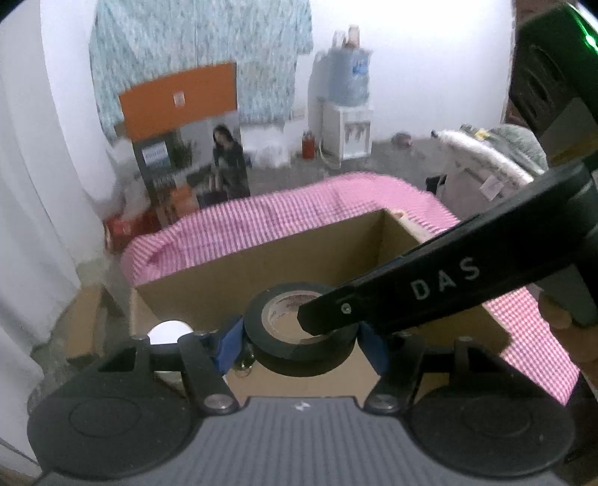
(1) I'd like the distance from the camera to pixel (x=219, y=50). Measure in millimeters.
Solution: Pixel (x=219, y=50) sits about 1253 mm away.
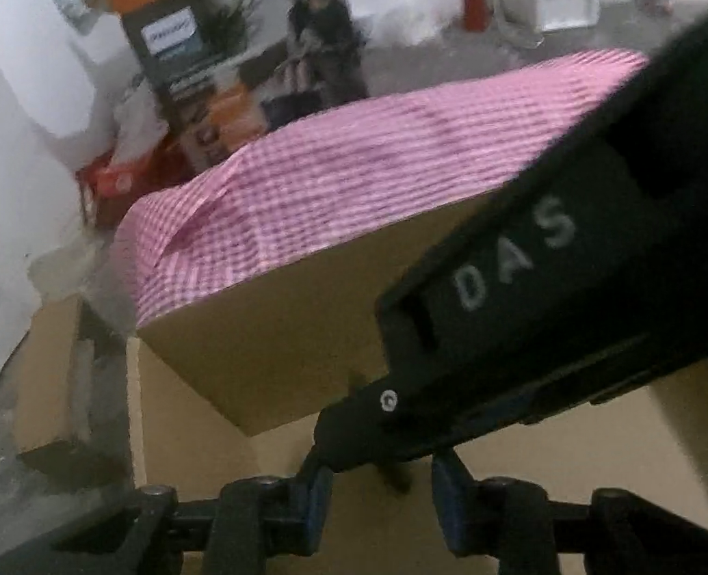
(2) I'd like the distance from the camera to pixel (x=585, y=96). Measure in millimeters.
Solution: Pixel (x=585, y=96) sits about 402 mm away.
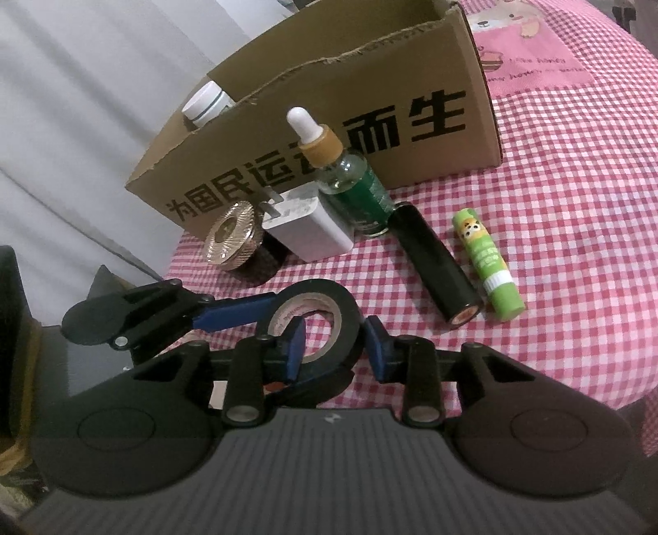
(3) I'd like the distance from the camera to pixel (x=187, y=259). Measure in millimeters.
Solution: Pixel (x=187, y=259) sits about 333 mm away.
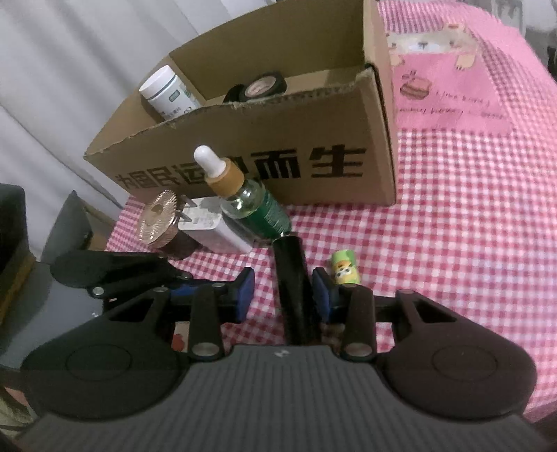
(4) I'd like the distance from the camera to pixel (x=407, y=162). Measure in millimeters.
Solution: Pixel (x=407, y=162) sits about 191 mm away.
